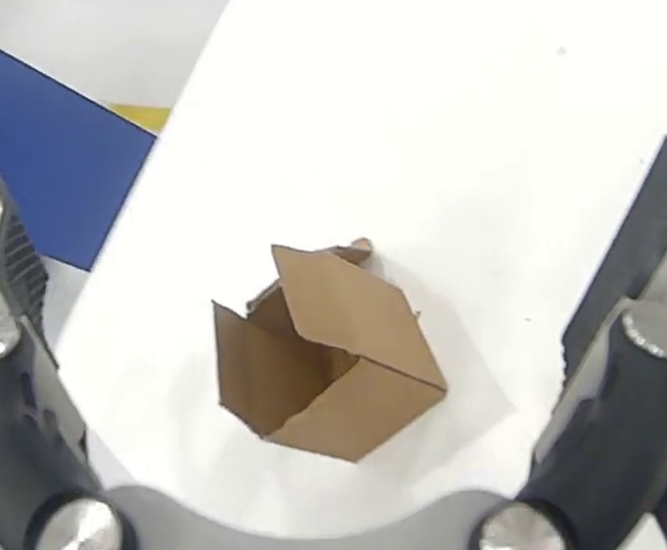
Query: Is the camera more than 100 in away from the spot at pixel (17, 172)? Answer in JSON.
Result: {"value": false}
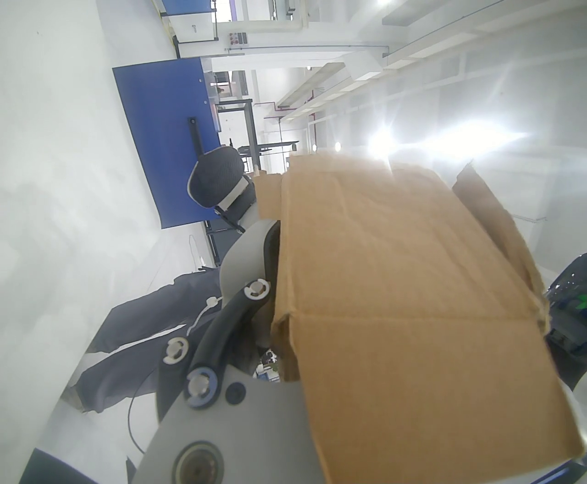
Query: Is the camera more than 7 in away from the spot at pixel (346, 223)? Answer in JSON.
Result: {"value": false}
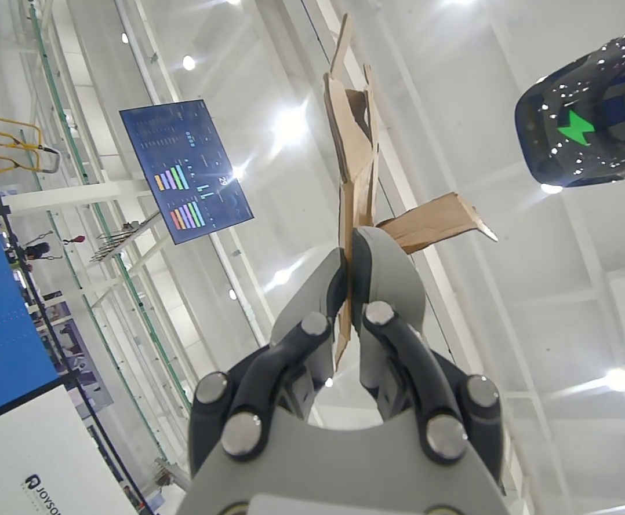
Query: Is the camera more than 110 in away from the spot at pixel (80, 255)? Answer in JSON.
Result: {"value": true}
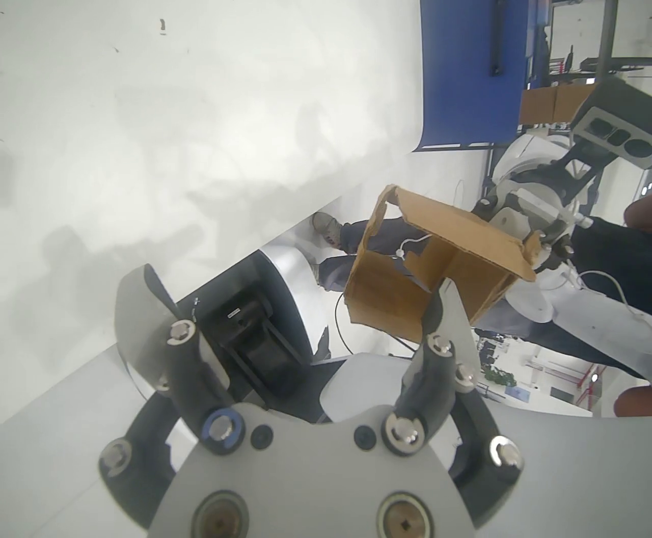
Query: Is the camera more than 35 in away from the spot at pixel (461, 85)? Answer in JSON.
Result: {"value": false}
